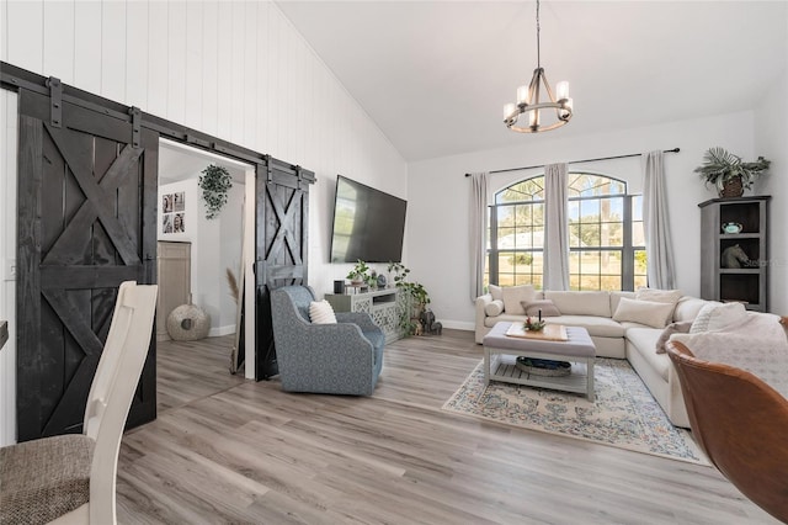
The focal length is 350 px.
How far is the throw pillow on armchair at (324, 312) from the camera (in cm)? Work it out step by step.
Edge pixels: (308, 313), (335, 313)
Real span ≈ 24.7 cm
Span in pixels = 335 - 308 = 27 px
Distance from the camera = focal length · real span / span in pixels = 350 · 24.7 / 27 = 320.2 cm
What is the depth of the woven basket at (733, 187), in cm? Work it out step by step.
Edge pixels: (719, 190), (744, 190)
Real span ≈ 28.6 cm
Span in pixels = 744 - 719 = 25 px
Distance from the camera = focal length · real span / span in pixels = 350 · 28.6 / 25 = 400.4 cm
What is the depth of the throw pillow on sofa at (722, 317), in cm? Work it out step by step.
Edge pixels: (691, 323), (748, 316)
Real span ≈ 37.0 cm
Span in pixels = √((748 - 691)² + (323 - 316)²) = 57 px
Distance from the camera = focal length · real span / span in pixels = 350 · 37.0 / 57 = 227.2 cm
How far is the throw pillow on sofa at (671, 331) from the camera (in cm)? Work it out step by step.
Edge pixels: (656, 352), (691, 322)
Real span ≈ 38.4 cm
Span in pixels = √((691 - 656)² + (352 - 322)²) = 46 px
Distance from the camera = focal length · real span / span in pixels = 350 · 38.4 / 46 = 292.2 cm
